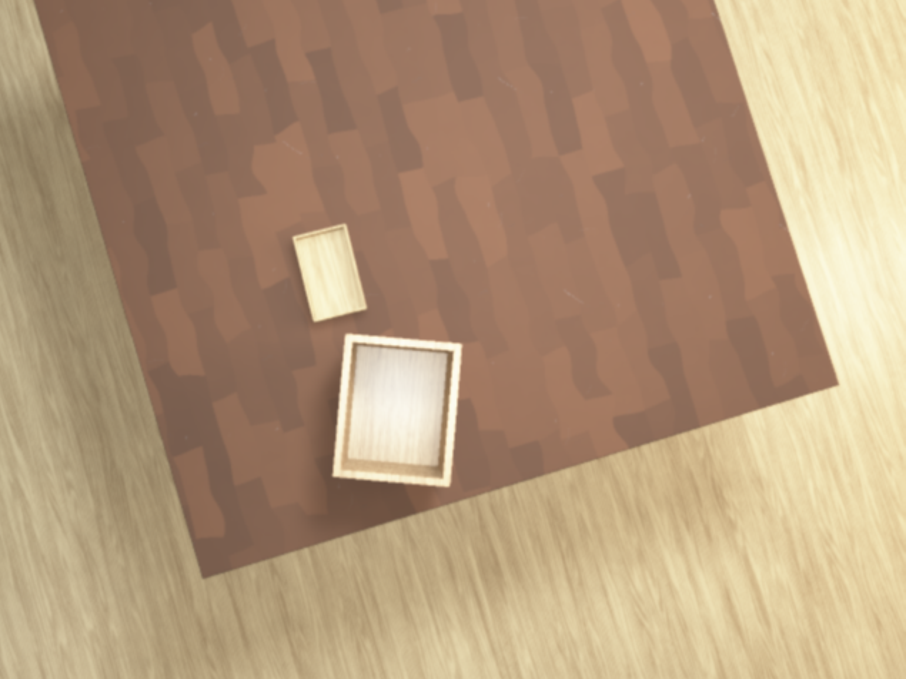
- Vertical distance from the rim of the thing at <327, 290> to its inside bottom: 1.8 cm
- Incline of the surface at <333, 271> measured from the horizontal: 0°
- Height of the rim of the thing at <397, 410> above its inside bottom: 13.8 cm
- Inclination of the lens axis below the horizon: 85°
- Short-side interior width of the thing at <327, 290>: 7.8 cm
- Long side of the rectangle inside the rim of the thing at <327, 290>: 12.9 cm
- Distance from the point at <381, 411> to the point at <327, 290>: 20.6 cm
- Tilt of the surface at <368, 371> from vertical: 90°
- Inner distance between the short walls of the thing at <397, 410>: 17.3 cm
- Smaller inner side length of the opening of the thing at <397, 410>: 13.8 cm
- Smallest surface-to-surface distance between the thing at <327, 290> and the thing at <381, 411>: 4.0 cm
